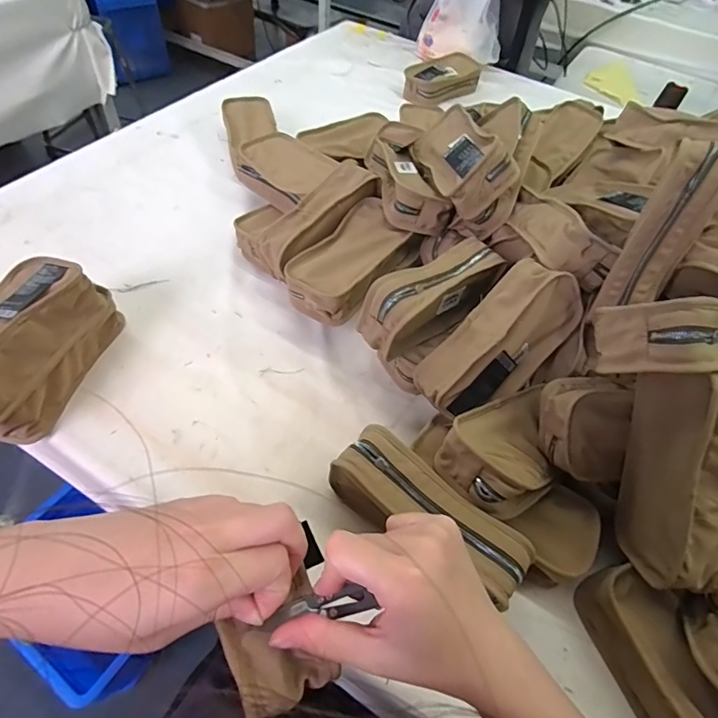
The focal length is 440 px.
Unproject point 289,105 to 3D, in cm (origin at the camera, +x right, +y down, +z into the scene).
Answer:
(-14.7, -53.9, 94.0)

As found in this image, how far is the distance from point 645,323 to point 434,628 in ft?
0.885

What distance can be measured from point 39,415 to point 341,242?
38.5 cm

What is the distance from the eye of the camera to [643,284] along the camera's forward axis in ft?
1.407

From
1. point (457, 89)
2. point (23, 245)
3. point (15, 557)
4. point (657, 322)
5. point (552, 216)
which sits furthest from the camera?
point (457, 89)

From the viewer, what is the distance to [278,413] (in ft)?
1.690

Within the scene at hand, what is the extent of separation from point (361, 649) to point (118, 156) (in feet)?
2.801

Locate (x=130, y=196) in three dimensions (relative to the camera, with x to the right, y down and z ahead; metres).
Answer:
(-0.366, -0.260, 0.709)

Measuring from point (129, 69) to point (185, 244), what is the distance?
6.878 ft

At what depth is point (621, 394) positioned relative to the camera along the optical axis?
412 mm

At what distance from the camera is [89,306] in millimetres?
488

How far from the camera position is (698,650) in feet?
1.122

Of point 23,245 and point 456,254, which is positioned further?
point 23,245

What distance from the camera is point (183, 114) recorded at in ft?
2.811

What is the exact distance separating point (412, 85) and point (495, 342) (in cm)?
77.6

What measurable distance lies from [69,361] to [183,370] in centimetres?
11.7

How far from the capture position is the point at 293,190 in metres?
0.623

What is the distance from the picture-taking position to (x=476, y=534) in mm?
377

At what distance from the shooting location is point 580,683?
380 mm

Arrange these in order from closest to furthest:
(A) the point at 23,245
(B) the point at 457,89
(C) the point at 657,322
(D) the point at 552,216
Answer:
(C) the point at 657,322
(D) the point at 552,216
(A) the point at 23,245
(B) the point at 457,89

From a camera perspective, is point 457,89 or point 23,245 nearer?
point 23,245

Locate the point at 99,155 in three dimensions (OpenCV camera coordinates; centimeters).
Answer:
(-44.8, -35.1, 76.4)

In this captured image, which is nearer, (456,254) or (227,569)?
(227,569)
